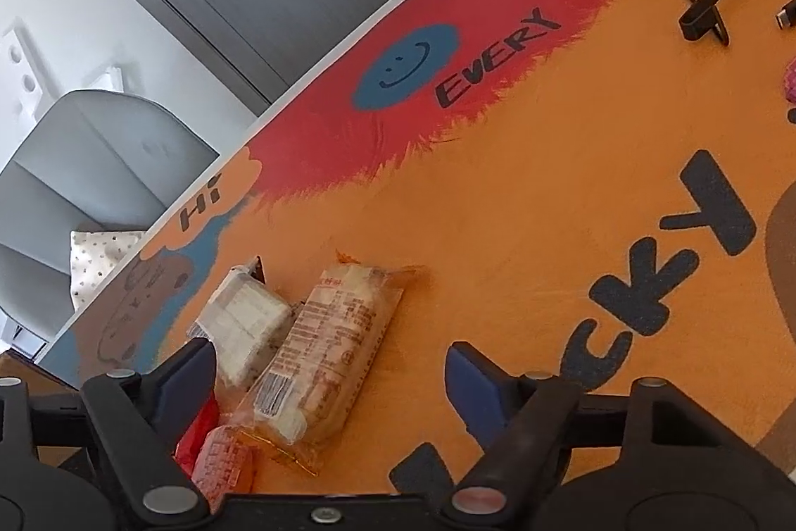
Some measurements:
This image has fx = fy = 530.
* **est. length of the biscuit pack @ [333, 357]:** 8.8 centimetres.
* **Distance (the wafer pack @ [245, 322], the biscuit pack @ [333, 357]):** 6.6 centimetres.
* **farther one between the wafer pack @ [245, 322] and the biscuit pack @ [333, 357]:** The wafer pack.
